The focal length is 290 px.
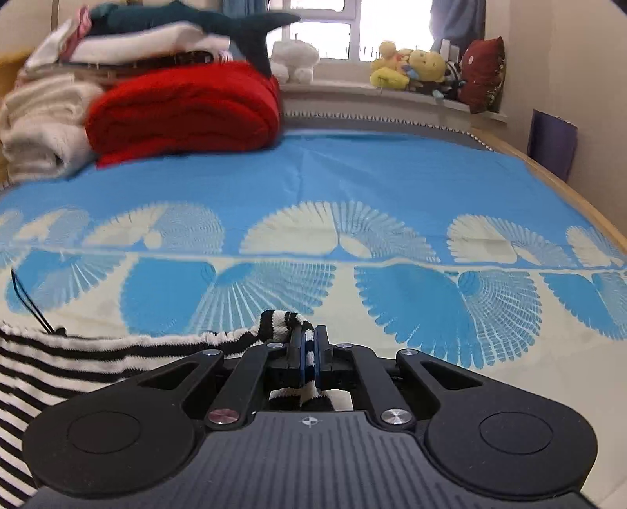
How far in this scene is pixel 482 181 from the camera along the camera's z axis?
24.05 inches

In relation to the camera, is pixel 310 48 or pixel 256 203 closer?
pixel 256 203

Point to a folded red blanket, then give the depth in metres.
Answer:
(184, 105), 0.605 metres

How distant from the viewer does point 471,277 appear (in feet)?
1.12

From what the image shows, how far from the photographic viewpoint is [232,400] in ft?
0.21

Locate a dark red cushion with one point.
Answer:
[483, 74]

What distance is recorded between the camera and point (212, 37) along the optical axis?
2.227 feet

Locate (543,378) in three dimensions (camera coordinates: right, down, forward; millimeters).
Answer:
(244, 121, 215)

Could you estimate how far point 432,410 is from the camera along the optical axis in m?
0.06

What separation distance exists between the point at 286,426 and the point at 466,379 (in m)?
0.05

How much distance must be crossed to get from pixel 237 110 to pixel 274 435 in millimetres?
740

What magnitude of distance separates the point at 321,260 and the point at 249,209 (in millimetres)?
178

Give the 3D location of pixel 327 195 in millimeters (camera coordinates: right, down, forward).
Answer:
(30, -122, 513)

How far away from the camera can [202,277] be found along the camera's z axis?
34.2 cm

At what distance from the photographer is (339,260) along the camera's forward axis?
1.211 feet

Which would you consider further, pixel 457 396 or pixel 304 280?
pixel 304 280

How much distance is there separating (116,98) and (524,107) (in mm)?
1521

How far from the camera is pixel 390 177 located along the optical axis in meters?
0.58
